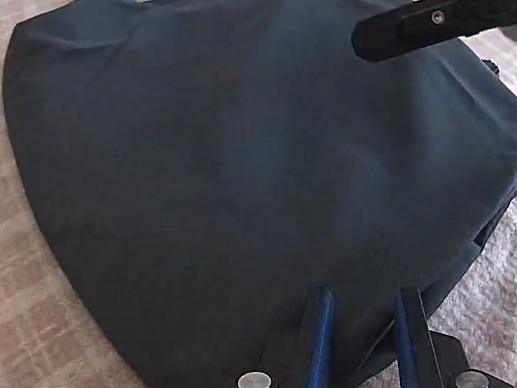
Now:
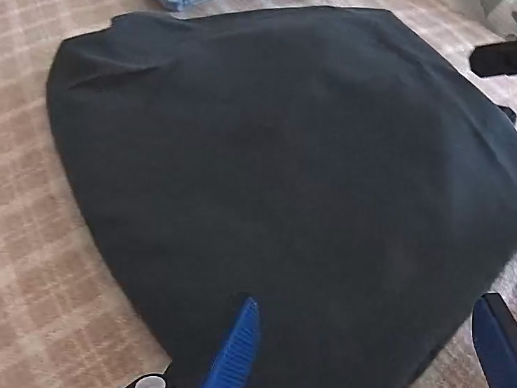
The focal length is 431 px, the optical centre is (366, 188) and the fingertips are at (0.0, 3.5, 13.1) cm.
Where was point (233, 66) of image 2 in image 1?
[189, 36]
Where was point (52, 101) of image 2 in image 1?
[5, 85]
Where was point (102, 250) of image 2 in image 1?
[43, 229]
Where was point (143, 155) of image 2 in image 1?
[91, 128]
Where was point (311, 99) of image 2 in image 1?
[271, 64]
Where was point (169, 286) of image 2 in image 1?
[113, 262]
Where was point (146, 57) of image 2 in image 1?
[101, 36]
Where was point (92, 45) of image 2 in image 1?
[46, 27]
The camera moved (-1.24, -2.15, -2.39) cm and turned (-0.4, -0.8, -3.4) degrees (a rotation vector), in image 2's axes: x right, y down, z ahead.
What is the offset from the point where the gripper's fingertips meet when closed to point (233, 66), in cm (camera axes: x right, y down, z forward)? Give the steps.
Same point in image 1: (189, 36)
Lens distortion: too large to triangulate
Depth by eye ≈ 24.8 cm
Right of the camera ≈ -8.1 cm
Down from the camera ≈ -7.5 cm
Offset = (right, down, depth) - fingertips = (-8.1, -7.5, 24.8) - (0.0, 3.5, 13.1) = (-8.1, -11.0, 11.7) cm
Between the fingers? no
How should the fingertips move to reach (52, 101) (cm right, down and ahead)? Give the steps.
Same point in image 1: (5, 85)
Lens distortion: too large to triangulate
Depth by eye ≈ 20.5 cm
Right of the camera ≈ -18.9 cm
Down from the camera ≈ -5.2 cm
Offset = (right, down, depth) - fingertips = (-18.9, -5.2, 20.5) - (0.0, 3.5, 13.1) = (-18.9, -8.7, 7.4) cm
Between the fingers? no
